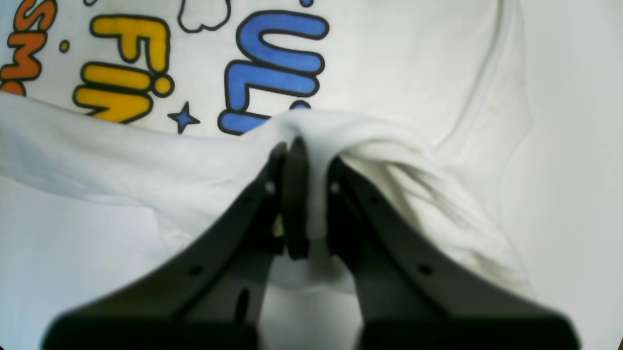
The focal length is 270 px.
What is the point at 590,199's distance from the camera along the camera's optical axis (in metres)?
0.18

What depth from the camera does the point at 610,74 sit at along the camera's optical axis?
0.588 feet

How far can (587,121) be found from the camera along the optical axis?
17.8 centimetres

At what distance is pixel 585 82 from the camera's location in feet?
0.59

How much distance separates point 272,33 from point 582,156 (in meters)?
0.23

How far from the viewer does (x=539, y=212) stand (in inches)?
7.06

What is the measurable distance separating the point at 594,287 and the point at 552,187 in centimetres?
7.1

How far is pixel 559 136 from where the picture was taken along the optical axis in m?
0.18

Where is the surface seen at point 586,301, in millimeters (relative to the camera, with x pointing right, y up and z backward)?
(182, -84, -174)

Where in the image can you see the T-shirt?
(413, 58)

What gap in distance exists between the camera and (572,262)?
0.18 m

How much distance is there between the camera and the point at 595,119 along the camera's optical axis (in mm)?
178

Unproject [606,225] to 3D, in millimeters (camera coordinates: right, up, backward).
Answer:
(196, -34, -175)

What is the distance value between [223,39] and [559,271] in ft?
0.91

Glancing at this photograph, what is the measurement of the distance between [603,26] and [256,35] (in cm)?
24.1
